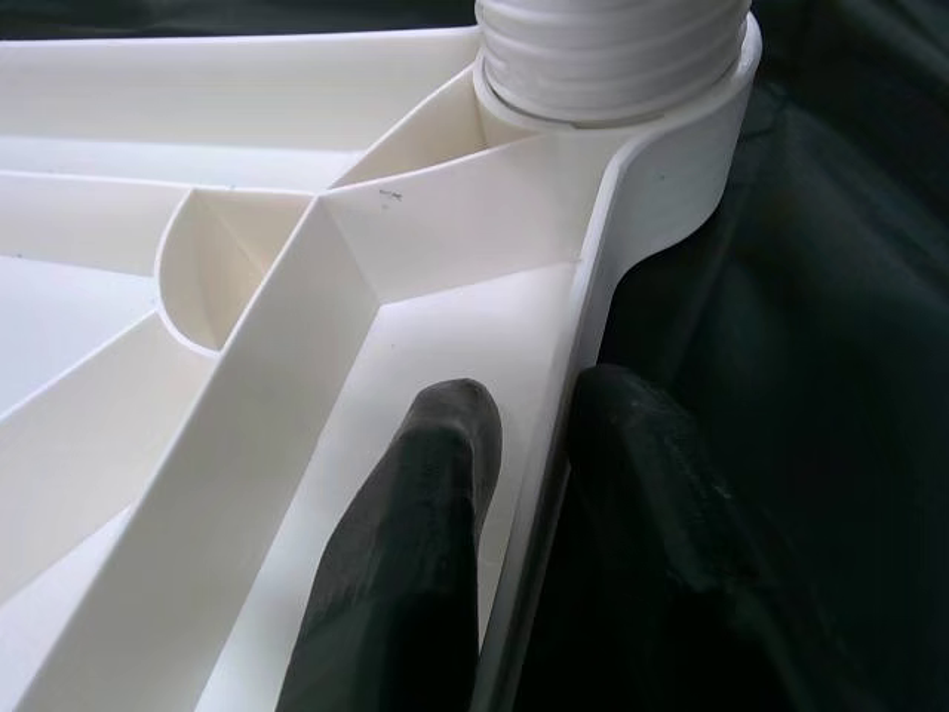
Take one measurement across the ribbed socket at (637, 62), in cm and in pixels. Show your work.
True span ≈ 4.5 cm
Edge pixels: (484, 62), (731, 62)
Apparent span = 731 - 484 = 247 px
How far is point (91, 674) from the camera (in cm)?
9.0
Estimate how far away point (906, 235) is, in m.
0.126
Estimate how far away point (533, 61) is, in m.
0.106
